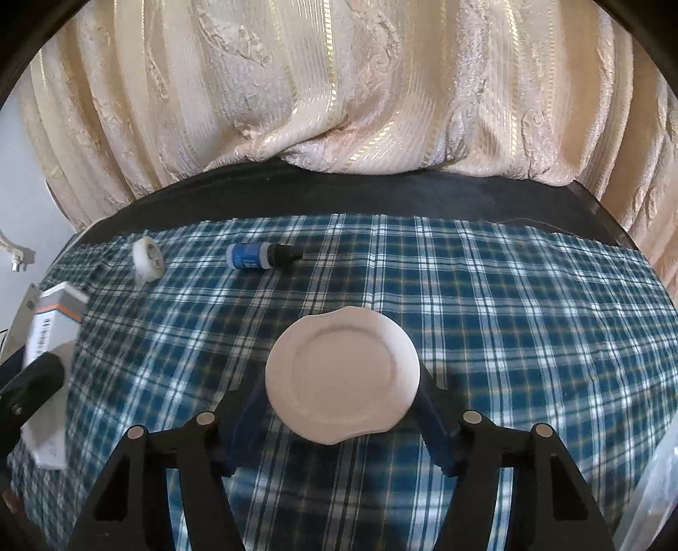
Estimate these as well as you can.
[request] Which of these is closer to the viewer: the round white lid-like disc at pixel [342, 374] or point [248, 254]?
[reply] the round white lid-like disc at pixel [342, 374]
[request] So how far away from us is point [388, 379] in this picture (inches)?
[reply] 3.9 in from the camera.
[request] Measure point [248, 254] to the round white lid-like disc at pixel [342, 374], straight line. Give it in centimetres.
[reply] approx 12.1 cm
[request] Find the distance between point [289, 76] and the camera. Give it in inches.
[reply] Approximately 9.1 in.
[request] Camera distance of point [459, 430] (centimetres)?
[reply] That's 6.9 cm.
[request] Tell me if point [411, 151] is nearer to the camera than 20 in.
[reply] Yes
